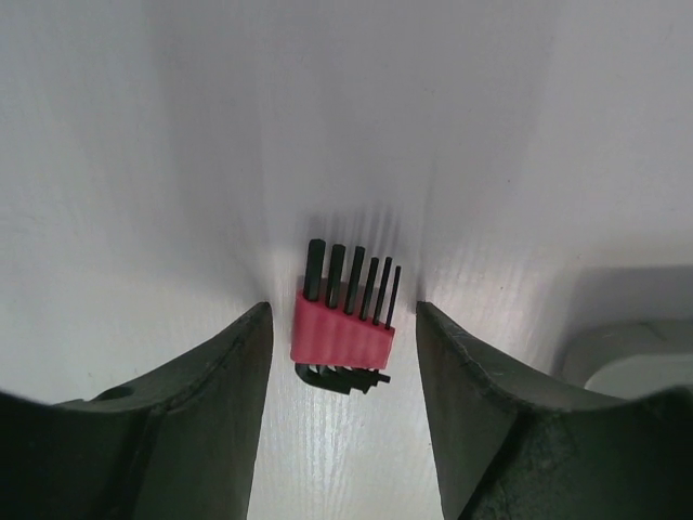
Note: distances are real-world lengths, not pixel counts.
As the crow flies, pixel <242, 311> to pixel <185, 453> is 0.08m.
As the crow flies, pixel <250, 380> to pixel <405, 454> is 0.11m.
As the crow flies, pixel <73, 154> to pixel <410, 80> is 0.10m.
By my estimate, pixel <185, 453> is 0.07m from the camera.
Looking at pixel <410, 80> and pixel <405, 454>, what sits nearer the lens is pixel <410, 80>.
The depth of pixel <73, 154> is 0.12m.
